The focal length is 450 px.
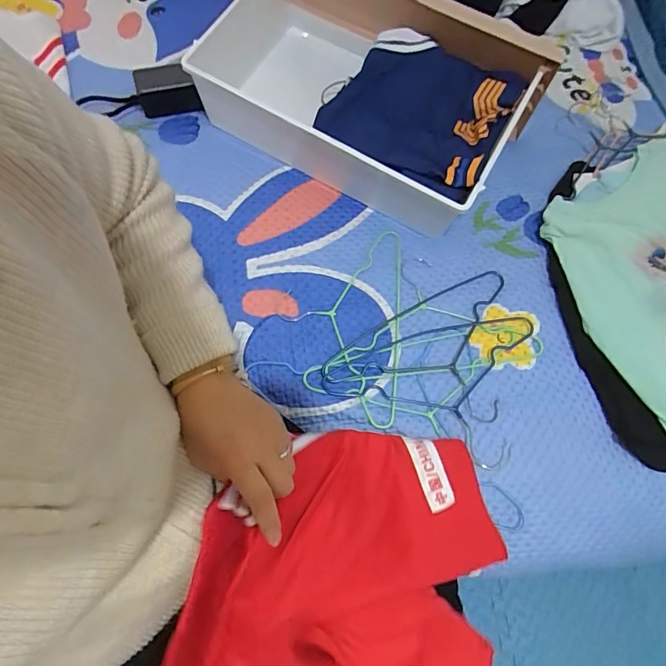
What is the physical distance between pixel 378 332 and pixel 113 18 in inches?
27.41

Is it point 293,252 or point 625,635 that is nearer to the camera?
point 293,252

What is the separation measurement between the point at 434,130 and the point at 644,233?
33.1 cm

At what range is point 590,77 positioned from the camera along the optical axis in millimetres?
726

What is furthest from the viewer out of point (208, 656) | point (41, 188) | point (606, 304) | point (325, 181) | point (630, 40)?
point (630, 40)

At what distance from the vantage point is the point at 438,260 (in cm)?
63.6

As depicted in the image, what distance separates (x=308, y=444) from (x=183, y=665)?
0.20 meters

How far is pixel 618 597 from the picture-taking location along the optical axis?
862 millimetres

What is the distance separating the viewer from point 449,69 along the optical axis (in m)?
0.60

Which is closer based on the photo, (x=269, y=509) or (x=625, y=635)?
(x=269, y=509)

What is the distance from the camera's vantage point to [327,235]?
65.0cm

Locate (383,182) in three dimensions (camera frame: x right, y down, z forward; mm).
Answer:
(67, -200, 594)

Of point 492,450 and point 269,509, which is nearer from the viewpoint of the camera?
point 269,509

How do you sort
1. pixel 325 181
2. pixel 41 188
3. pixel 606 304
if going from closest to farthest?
pixel 41 188
pixel 606 304
pixel 325 181

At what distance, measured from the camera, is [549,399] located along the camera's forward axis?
0.57 metres

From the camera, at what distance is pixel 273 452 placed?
0.37m

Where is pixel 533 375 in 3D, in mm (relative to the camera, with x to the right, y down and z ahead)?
(260, 55, 579)

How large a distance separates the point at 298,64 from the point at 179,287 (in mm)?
650

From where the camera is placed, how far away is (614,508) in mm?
538

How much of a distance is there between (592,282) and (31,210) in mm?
630

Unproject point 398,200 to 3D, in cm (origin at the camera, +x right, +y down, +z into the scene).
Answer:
(8.9, -18.1, 61.0)

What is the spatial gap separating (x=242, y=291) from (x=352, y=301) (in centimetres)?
15.1

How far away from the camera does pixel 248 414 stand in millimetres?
367
